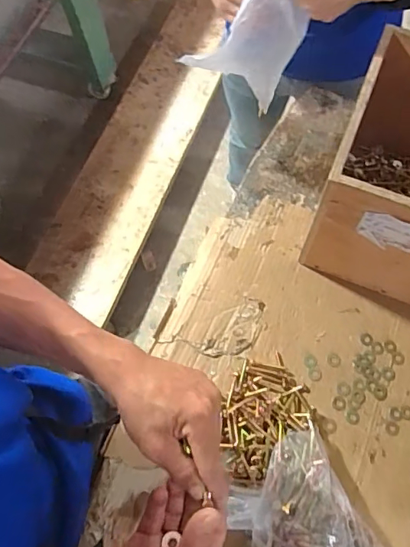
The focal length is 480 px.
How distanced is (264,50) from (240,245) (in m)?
0.28

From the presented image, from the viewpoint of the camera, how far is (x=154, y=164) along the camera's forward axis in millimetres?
1541

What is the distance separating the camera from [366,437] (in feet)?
2.07

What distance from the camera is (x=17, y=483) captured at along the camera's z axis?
400mm

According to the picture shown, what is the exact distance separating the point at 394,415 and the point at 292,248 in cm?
27.9

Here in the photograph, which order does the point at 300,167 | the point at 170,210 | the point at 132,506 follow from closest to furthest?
the point at 132,506
the point at 300,167
the point at 170,210

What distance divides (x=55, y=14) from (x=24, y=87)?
11.40 inches

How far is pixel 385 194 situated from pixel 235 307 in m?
0.29

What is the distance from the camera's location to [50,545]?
46.7 centimetres

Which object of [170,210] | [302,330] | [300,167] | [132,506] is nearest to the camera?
[132,506]

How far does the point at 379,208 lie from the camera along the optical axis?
0.52 meters

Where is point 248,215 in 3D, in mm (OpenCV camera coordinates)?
(75, -95, 761)

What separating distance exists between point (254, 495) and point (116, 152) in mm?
1216

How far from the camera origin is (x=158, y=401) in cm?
41.2

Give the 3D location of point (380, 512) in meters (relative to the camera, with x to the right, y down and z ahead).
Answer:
(0.226, 0.302, 0.598)

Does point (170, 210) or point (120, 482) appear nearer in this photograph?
point (120, 482)

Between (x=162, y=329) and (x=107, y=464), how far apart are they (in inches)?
7.50

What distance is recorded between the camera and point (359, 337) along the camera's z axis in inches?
26.78

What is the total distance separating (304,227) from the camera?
74.7 centimetres

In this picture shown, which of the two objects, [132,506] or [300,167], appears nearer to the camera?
[132,506]

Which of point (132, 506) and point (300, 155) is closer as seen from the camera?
point (132, 506)

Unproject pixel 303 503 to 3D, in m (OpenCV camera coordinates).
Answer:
(0.116, 0.263, 0.550)

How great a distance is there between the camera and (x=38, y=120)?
178.6 cm
